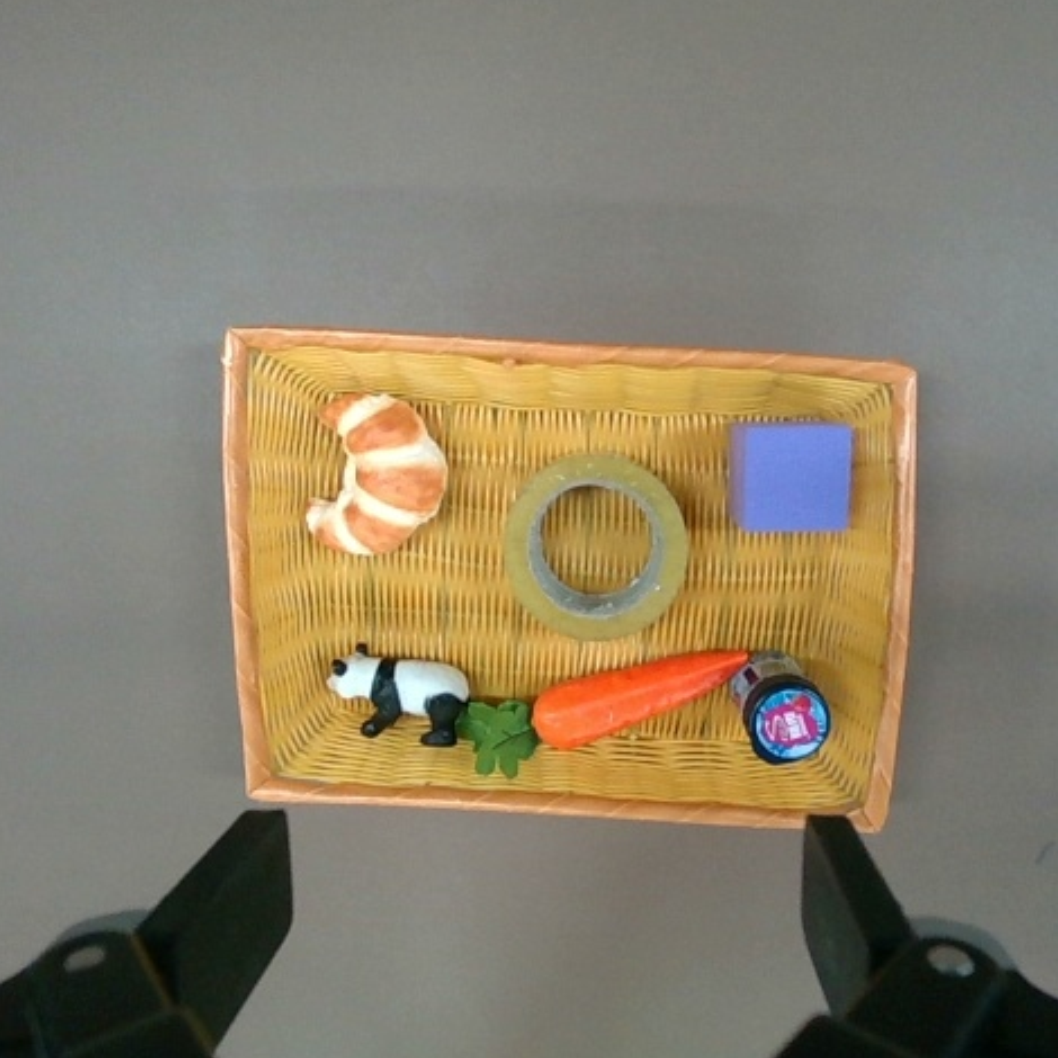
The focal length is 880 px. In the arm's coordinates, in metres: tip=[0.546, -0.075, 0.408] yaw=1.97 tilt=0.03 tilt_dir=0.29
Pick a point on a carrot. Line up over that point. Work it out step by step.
Carrot: pixel (577, 712)
Spot straight below the gripper: (588, 555)
Gap right in the picture ≈ -0.009 m
Gap up in the picture ≈ -0.095 m
Picture right, in the arm's axes = (cos(yaw), sin(yaw)) = (cos(1.97), sin(1.97)) = (-0.389, 0.921)
Picture up, in the arm's axes = (-sin(yaw), cos(yaw)) = (-0.921, -0.389)
Move = gap right × picture right + gap up × picture up = -0.009 × (-0.389, 0.921) + (-0.095) × (-0.921, -0.389) = (0.091, 0.029) m
Target = tip + move = (0.546, -0.075) + (0.091, 0.029) = (0.637, -0.046) m
Distance to move = √(0.091² + 0.029²) = 0.096 m
Lined up before the move (within 0.02 m)? 0.096 ≥ 0.02, so no
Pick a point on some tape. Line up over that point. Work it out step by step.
Tape: pixel (577, 615)
Spot straight below the gripper: (588, 555)
Gap right in the picture ≈ -0.007 m
Gap up in the picture ≈ -0.029 m
Picture right, in the arm's axes = (cos(yaw), sin(yaw)) = (cos(1.97), sin(1.97)) = (-0.389, 0.921)
Picture up, in the arm's axes = (-sin(yaw), cos(yaw)) = (-0.921, -0.389)
Move = gap right × picture right + gap up × picture up = -0.007 × (-0.389, 0.921) + (-0.029) × (-0.921, -0.389) = (0.029, 0.005) m
Target = tip + move = (0.546, -0.075) + (0.029, 0.005) = (0.575, -0.070) m
Distance to move = √(0.029² + 0.005²) = 0.029 m
Lined up before the move (within 0.02 m)? 0.029 ≥ 0.02, so no
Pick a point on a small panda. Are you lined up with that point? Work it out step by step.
Small panda: pixel (431, 689)
Spot straight below the gripper: (588, 555)
Gap right in the picture ≈ -0.102 m
Gap up in the picture ≈ -0.080 m
Picture right, in the arm's axes = (cos(yaw), sin(yaw)) = (cos(1.97), sin(1.97)) = (-0.389, 0.921)
Picture up, in the arm's axes = (-sin(yaw), cos(yaw)) = (-0.921, -0.389)
Move = gap right × picture right + gap up × picture up = -0.102 × (-0.389, 0.921) + (-0.080) × (-0.921, -0.389) = (0.113, -0.063) m
Target = tip + move = (0.546, -0.075) + (0.113, -0.063) = (0.659, -0.138) m
Distance to move = √(0.113² + (-0.063)²) = 0.129 m
Lined up (within 0.02 m)? 0.129 ≥ 0.02, so no
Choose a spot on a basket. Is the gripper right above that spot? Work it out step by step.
Basket: pixel (507, 408)
Spot straight below the gripper: (588, 555)
Gap right in the picture ≈ -0.049 m
Gap up in the picture ≈ 0.097 m
Picture right, in the arm's axes = (cos(yaw), sin(yaw)) = (cos(1.97), sin(1.97)) = (-0.389, 0.921)
Picture up, in the arm's axes = (-sin(yaw), cos(yaw)) = (-0.921, -0.389)
Move = gap right × picture right + gap up × picture up = -0.049 × (-0.389, 0.921) + 0.097 × (-0.921, -0.389) = (-0.070, -0.083) m
Target = tip + move = (0.546, -0.075) + (-0.070, -0.083) = (0.476, -0.158) m
Distance to move = √((-0.070)² + (-0.083)²) = 0.109 m
Lined up (within 0.02 m)? 0.109 ≥ 0.02, so no
